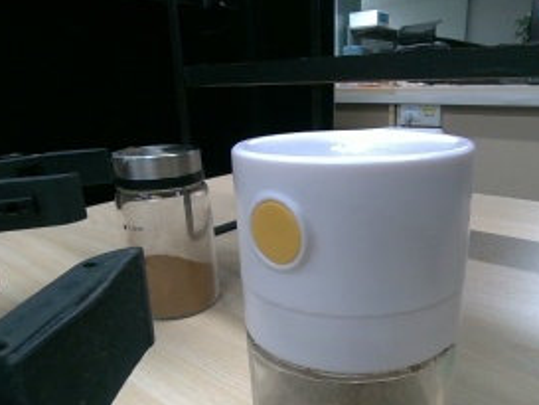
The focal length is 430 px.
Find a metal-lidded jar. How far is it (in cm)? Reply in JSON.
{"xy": [166, 232], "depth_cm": 29.2}
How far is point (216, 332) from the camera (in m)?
0.282
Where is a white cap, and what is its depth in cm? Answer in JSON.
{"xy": [354, 253], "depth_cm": 8.8}
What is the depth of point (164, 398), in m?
0.224
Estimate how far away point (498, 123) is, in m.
1.580
